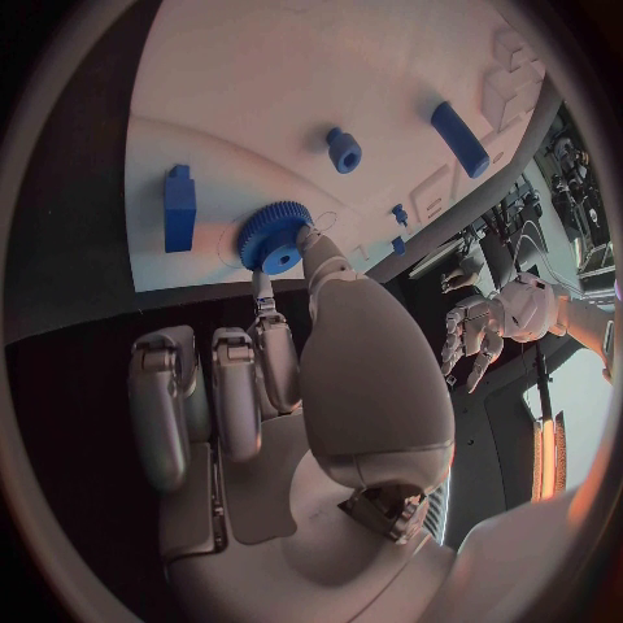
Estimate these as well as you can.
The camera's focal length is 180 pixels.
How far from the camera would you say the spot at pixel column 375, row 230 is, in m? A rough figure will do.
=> Roughly 0.21 meters from the viewpoint.
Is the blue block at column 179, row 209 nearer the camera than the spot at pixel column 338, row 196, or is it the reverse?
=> Should be the blue block at column 179, row 209.
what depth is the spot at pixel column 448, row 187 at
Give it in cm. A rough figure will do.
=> The depth is 16 centimeters.
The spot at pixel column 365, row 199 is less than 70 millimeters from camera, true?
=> no
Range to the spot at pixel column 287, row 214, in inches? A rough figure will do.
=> The spot at pixel column 287, row 214 sits about 4 inches away.
